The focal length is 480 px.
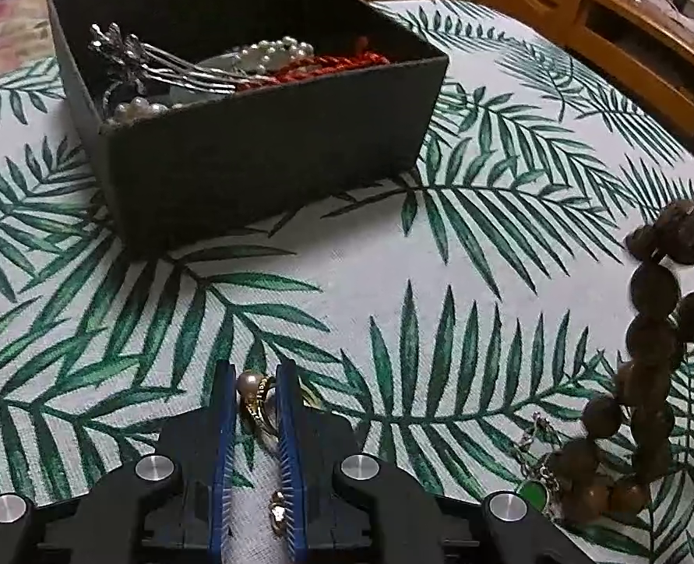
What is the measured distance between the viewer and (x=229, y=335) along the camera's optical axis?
5.61 inches

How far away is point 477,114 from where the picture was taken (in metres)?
0.254

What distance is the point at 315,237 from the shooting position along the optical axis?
174 millimetres

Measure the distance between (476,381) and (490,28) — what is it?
0.331m

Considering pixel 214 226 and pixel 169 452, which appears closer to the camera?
pixel 169 452

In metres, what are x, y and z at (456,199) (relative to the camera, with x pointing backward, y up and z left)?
(-0.204, 0.035, -0.049)

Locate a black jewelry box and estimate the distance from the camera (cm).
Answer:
[258, 132], 13.6 cm

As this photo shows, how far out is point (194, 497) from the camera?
0.239ft

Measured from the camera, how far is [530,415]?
0.147 m

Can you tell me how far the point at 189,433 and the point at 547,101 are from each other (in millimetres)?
300

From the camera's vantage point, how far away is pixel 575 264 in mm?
195

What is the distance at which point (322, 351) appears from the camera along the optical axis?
0.146m

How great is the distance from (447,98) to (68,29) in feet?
0.671

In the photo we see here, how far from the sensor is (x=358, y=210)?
0.187 meters

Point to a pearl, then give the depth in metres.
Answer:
(249, 391), 0.129 metres

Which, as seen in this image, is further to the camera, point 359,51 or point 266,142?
point 359,51

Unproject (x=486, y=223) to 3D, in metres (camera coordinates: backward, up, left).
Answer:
(-0.198, 0.024, -0.060)

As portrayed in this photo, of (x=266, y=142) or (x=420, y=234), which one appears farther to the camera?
(x=420, y=234)

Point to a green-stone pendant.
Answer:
[538, 494]

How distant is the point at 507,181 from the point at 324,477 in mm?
180
